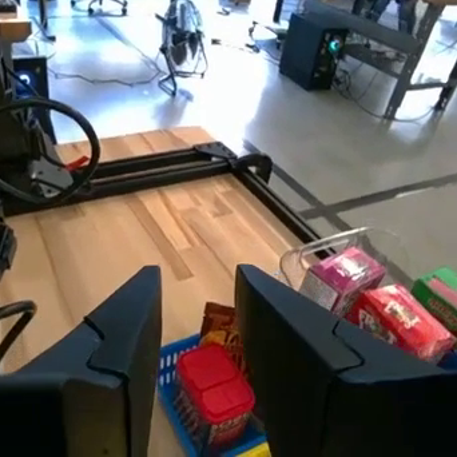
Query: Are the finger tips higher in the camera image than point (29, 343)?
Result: Yes.
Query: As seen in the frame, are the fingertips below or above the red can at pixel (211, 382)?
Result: In the frame, the fingertips are above the red can at pixel (211, 382).
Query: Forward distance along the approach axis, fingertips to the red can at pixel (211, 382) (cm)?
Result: It's 19.0cm.
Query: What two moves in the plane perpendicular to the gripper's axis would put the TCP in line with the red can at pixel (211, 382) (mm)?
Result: It's 26mm to the right and 199mm down.
